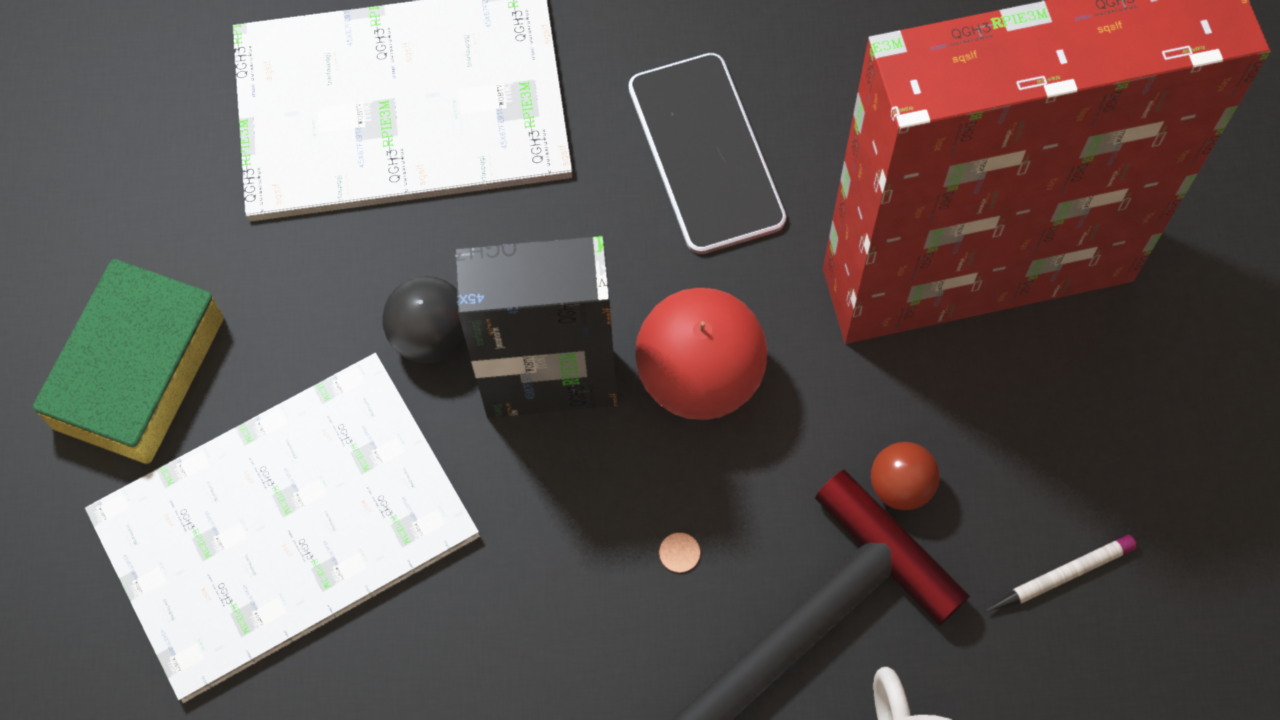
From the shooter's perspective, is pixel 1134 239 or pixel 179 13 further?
pixel 179 13

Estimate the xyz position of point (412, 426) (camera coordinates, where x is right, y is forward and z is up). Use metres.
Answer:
(-0.147, 1.125, -0.043)

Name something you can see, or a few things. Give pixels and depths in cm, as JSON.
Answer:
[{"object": "book", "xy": [280, 526], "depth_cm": 110.1}, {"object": "phone", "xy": [706, 153], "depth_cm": 120.1}]

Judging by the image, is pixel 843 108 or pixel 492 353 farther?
pixel 843 108

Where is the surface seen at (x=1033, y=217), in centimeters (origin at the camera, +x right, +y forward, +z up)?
(23.3, 103.2, 8.4)

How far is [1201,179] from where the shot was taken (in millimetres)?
1197

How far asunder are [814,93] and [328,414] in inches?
15.99

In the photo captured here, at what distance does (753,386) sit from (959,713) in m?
0.236

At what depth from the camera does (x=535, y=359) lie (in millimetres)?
1053

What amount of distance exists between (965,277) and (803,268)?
0.410 feet

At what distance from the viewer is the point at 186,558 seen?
3.590 ft

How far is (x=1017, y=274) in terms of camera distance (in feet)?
3.641

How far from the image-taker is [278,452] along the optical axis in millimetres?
1120

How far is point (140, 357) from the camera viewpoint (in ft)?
3.662

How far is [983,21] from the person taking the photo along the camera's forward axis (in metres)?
0.912

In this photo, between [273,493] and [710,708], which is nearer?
[710,708]

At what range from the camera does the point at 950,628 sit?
1082mm

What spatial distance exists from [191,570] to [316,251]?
234mm
